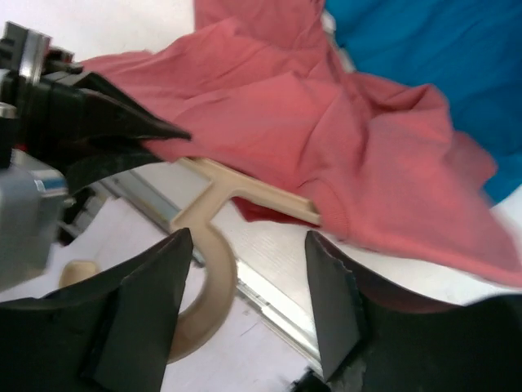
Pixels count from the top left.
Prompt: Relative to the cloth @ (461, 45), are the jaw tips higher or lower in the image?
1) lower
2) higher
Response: 1

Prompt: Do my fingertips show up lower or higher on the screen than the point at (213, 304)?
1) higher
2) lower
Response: 1

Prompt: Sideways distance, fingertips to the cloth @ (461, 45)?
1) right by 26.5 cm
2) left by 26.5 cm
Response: 1

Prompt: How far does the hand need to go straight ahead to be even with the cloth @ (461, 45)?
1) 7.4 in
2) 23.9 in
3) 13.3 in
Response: 3

